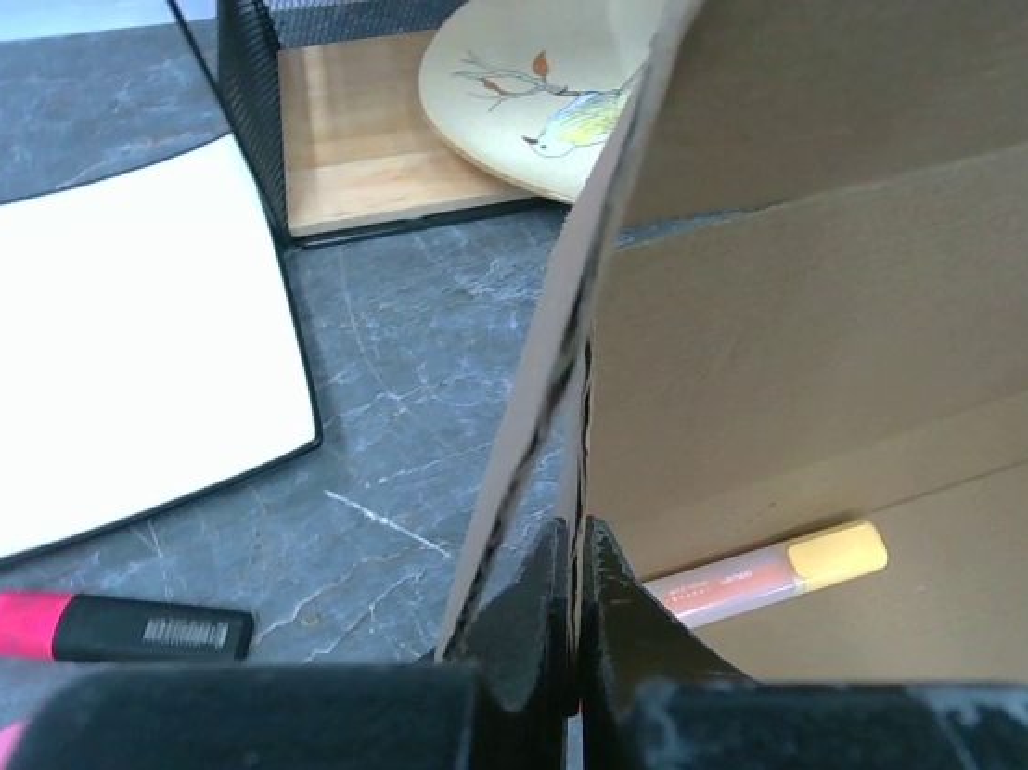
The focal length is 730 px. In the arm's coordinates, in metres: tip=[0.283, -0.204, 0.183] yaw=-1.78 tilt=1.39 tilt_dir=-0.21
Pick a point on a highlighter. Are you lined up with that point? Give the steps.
Highlighter: pixel (754, 579)
Where the gripper would land if lowered vertically: (573, 692)
Error right in the image ≈ 0.077 m
Error up in the image ≈ 0.044 m
Image right, in the arm's axes = (cos(yaw), sin(yaw)) = (cos(-1.78), sin(-1.78)) = (-0.208, -0.978)
Image up, in the arm's axes = (-sin(yaw), cos(yaw)) = (0.978, -0.208)
Move = error right × image right + error up × image up = 0.077 × (-0.208, -0.978) + 0.044 × (0.978, -0.208) = (0.027, -0.084) m
Goal = tip + move = (0.283, -0.204) + (0.027, -0.084) = (0.310, -0.288) m
Length of the move = √(0.027² + (-0.084)²) = 0.088 m
Lined up (within 0.02 m)? 0.088 ≥ 0.02, so no
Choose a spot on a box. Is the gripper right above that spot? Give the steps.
Box: pixel (874, 288)
Where the gripper would land if lowered vertically: (573, 692)
Error right in the image ≈ 0.072 m
Error up in the image ≈ 0.063 m
Image right, in the arm's axes = (cos(yaw), sin(yaw)) = (cos(-1.78), sin(-1.78)) = (-0.208, -0.978)
Image up, in the arm's axes = (-sin(yaw), cos(yaw)) = (0.978, -0.208)
Move = error right × image right + error up × image up = 0.072 × (-0.208, -0.978) + 0.063 × (0.978, -0.208) = (0.047, -0.084) m
Goal = tip + move = (0.283, -0.204) + (0.047, -0.084) = (0.330, -0.288) m
Length of the move = √(0.047² + (-0.084)²) = 0.096 m
Lined up (within 0.02 m)? 0.096 ≥ 0.02, so no
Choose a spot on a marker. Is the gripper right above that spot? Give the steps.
Marker: pixel (25, 622)
Where the gripper would land if lowered vertically: (573, 692)
Error right in the image ≈ -0.221 m
Error up in the image ≈ 0.022 m
Image right, in the arm's axes = (cos(yaw), sin(yaw)) = (cos(-1.78), sin(-1.78)) = (-0.208, -0.978)
Image up, in the arm's axes = (-sin(yaw), cos(yaw)) = (0.978, -0.208)
Move = error right × image right + error up × image up = -0.221 × (-0.208, -0.978) + 0.022 × (0.978, -0.208) = (0.067, 0.212) m
Goal = tip + move = (0.283, -0.204) + (0.067, 0.212) = (0.350, 0.008) m
Length of the move = √(0.067² + 0.212²) = 0.222 m
Lined up (within 0.02 m)? 0.222 ≥ 0.02, so no
